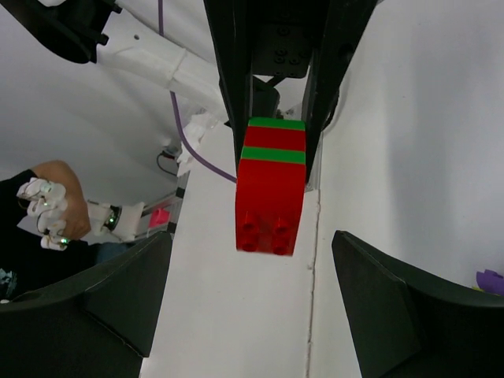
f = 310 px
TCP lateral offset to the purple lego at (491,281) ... right by 20.2 centimetres
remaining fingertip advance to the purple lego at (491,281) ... 3.1 centimetres
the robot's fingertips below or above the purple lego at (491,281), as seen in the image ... above
